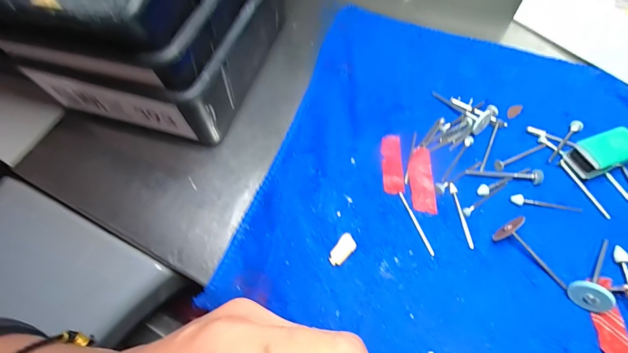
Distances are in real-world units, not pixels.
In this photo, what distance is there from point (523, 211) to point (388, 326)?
0.114m

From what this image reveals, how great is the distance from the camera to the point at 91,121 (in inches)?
11.60

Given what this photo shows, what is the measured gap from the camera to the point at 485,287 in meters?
0.196

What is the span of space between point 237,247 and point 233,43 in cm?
12.6

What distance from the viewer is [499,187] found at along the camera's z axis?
0.732ft

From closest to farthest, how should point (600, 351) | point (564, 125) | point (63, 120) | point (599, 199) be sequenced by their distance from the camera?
point (600, 351)
point (599, 199)
point (564, 125)
point (63, 120)

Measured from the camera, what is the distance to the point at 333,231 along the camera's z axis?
0.215 metres

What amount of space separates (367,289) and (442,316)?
4.3 centimetres

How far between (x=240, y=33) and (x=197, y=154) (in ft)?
0.291

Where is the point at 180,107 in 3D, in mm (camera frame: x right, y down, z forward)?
(-80, -41, 202)

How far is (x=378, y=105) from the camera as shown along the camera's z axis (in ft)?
0.857

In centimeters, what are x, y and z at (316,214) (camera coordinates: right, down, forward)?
(0.2, 2.5, 21.8)

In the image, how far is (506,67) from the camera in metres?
0.273

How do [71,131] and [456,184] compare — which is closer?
[456,184]

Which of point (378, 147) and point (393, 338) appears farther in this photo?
point (378, 147)

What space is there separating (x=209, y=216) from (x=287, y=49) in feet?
0.537

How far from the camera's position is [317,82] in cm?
27.3

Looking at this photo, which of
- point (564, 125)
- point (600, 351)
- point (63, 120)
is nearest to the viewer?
point (600, 351)

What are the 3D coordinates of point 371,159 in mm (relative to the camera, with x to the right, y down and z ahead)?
(41, -12, 238)

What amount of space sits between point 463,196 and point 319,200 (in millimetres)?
94

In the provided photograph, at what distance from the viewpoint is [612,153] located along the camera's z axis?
0.695 ft

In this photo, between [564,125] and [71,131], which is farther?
[71,131]

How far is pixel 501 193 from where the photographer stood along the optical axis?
0.727 feet
